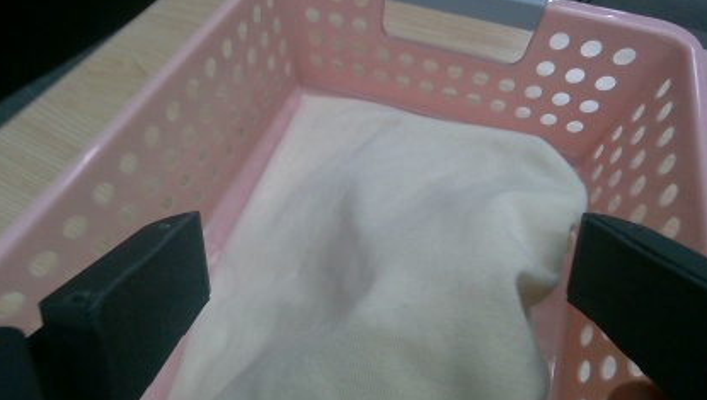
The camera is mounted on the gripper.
For this image, determine the depth of the spot at 55,262.
A. 8.0 in
B. 3.4 in
C. 5.2 in
D. 12.4 in
C
Give me the depth of the spot at 615,154.
A. 5.1 in
B. 7.3 in
B
Let me check the distance from the spot at 55,262 to the spot at 150,53.
A. 16.4 in
B. 8.3 in
C. 4.2 in
D. 32.2 in
B
At what distance from the camera does the spot at 189,101 appear?
A. 12.8 in
B. 6.7 in
B
Depth to the spot at 227,84, please.
A. 7.5 in
B. 78.0 in
C. 16.4 in
D. 35.7 in
A
